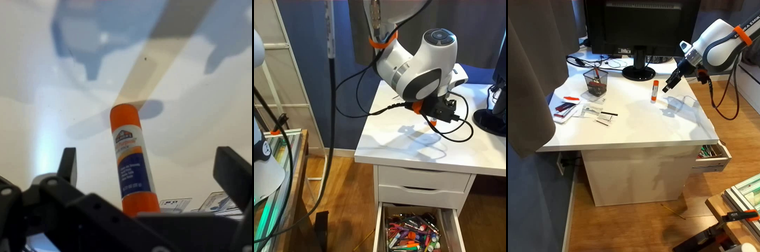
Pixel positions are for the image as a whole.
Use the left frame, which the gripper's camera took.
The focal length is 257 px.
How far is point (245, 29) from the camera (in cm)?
18.2
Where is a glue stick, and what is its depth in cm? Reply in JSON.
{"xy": [133, 159], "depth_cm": 19.8}
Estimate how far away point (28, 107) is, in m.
0.23
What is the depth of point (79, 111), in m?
0.24
